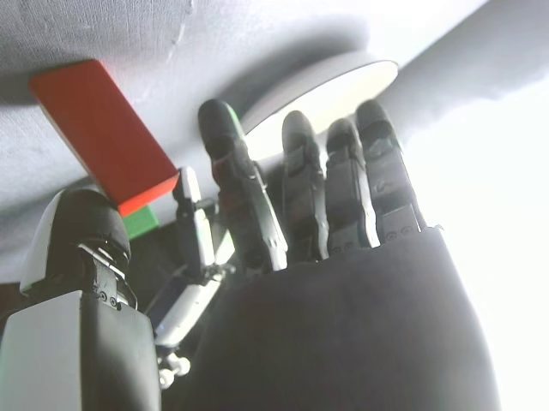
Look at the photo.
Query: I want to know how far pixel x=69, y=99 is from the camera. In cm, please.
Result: 11.2
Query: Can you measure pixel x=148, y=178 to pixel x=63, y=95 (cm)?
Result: 4.6
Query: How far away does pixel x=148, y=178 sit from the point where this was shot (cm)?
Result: 11.7
